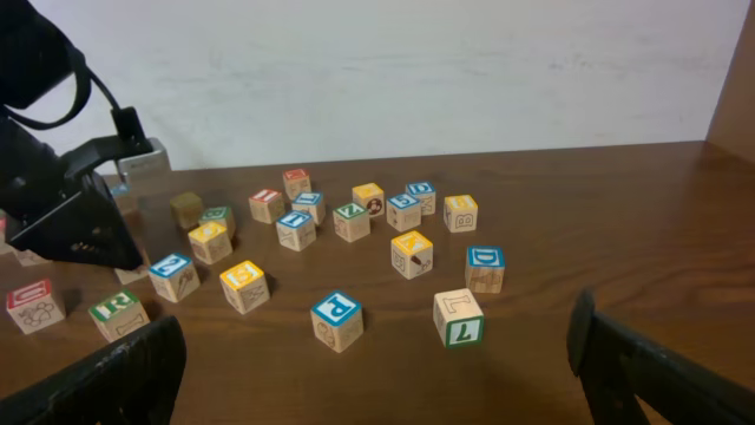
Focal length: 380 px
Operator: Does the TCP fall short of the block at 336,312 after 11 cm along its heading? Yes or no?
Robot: yes
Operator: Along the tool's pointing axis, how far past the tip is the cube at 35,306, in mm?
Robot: approximately 189 mm
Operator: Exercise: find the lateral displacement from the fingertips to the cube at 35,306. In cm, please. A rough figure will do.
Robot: left by 29 cm
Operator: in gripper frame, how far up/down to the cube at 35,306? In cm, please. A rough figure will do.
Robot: down by 14 cm
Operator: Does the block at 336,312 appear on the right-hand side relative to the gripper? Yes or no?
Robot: no
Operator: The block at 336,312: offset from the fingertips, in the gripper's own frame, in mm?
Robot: left by 30 mm, then down by 123 mm, then forward by 164 mm
